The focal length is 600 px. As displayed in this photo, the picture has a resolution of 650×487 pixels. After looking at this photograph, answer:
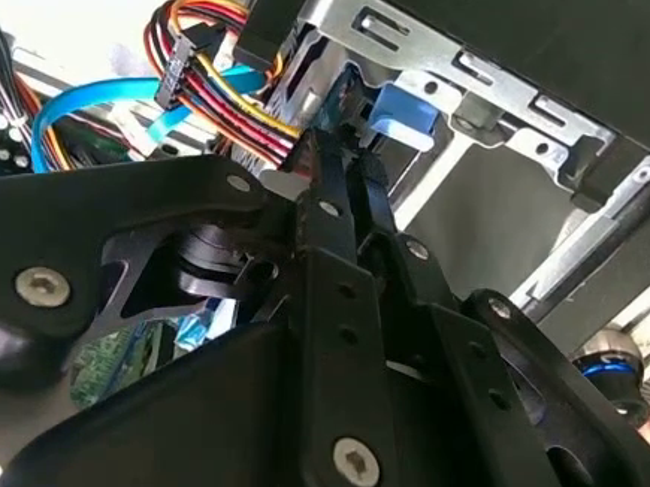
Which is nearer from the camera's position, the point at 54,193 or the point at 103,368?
the point at 54,193

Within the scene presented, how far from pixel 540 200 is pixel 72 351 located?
0.168 metres

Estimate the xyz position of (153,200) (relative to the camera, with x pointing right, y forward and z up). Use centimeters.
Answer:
(-2.8, 9.4, 0.7)

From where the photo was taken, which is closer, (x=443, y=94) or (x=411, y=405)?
(x=411, y=405)

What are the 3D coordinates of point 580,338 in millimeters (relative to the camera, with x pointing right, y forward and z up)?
(75, 178, -28)

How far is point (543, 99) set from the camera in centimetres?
13.5

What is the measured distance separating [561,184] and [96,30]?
23.1 centimetres

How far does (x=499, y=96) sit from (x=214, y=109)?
0.072m

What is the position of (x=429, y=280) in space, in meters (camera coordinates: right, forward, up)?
(0.021, 0.120, -0.007)

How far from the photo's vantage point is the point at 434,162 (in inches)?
6.34

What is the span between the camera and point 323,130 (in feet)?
0.500

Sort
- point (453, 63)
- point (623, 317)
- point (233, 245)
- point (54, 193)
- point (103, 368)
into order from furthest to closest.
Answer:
1. point (623, 317)
2. point (103, 368)
3. point (453, 63)
4. point (233, 245)
5. point (54, 193)

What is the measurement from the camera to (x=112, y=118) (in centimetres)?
25.3

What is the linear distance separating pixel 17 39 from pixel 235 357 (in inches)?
10.71

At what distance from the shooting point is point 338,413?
0.070m

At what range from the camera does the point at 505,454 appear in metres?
0.077

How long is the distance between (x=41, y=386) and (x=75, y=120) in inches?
8.48

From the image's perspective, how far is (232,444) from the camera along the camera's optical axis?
0.068 m

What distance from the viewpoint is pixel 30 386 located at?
2.68 inches

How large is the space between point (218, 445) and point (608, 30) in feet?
0.360

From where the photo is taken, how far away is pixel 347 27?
0.122 metres

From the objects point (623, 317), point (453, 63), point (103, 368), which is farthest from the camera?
point (623, 317)

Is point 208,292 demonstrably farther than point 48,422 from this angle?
Yes
